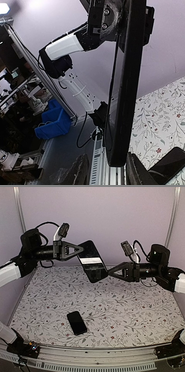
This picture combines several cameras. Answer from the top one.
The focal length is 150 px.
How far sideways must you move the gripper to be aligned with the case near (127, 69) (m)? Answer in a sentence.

Taken left-right from the claw, the case near (127, 69) is located 0.013 metres right.

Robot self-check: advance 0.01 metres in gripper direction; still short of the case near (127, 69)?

yes

